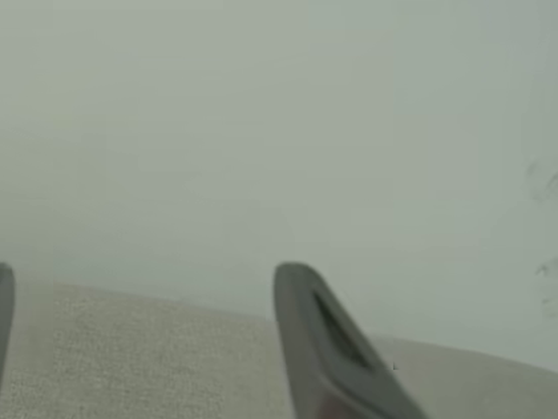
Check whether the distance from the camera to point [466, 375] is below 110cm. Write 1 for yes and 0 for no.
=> 1
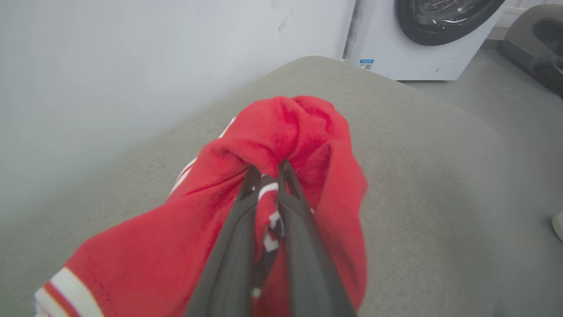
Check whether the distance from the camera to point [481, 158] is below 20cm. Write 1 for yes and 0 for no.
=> 0
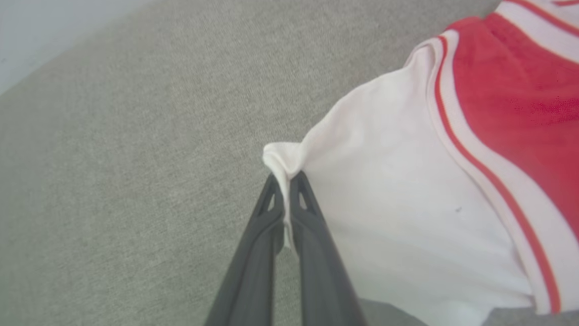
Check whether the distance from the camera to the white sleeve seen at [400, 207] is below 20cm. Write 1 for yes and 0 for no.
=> 1
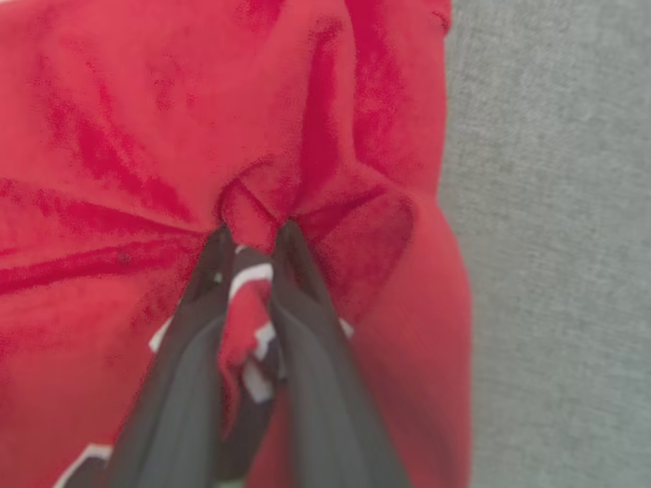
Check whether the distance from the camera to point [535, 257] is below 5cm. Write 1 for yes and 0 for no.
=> 0
